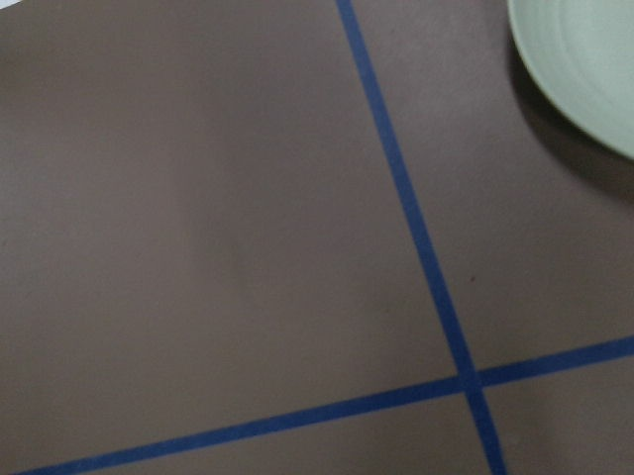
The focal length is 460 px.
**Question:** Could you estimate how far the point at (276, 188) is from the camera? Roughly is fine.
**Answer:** Looks like 31 centimeters.

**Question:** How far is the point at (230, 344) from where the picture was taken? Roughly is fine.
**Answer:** It's about 31 centimeters away.

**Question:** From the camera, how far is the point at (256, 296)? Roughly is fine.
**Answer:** 31 centimeters.

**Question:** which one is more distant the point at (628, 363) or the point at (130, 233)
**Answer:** It would be the point at (130, 233).

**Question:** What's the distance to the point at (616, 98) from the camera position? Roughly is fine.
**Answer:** It's 25 centimeters away.

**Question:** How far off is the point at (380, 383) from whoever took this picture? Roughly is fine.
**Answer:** Close to 28 centimeters.

